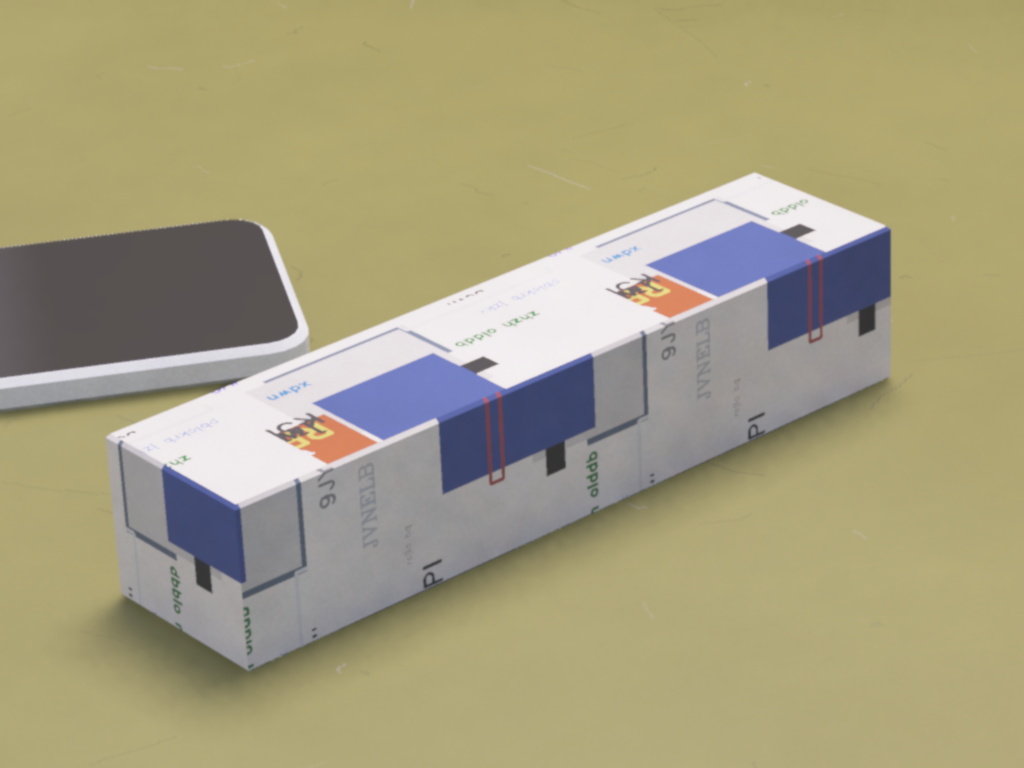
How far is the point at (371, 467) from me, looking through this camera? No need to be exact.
approx. 30 inches

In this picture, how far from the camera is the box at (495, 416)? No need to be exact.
approx. 31 inches

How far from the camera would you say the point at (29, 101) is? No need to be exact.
approx. 40 inches

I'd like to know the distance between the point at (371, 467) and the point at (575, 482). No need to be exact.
approx. 2 inches

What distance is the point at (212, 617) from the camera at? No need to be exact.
approx. 30 inches

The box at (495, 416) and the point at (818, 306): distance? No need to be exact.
approx. 4 inches

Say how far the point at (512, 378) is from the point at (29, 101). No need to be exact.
approx. 11 inches

